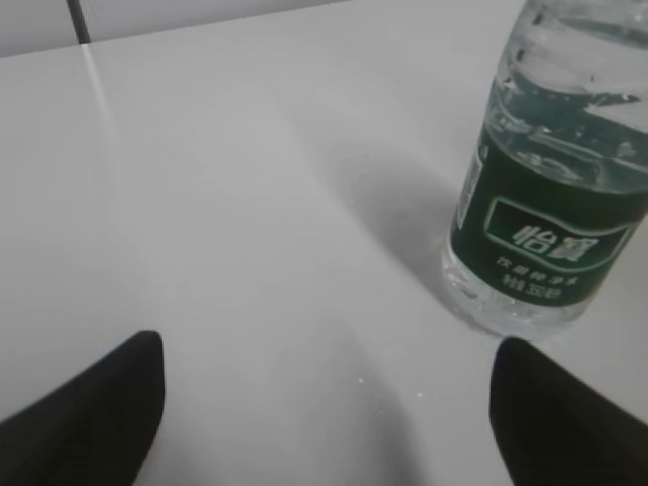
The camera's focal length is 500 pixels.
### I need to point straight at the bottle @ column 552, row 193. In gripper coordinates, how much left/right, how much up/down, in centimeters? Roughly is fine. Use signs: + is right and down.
+6, -3

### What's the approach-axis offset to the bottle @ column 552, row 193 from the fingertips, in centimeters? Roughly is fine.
3

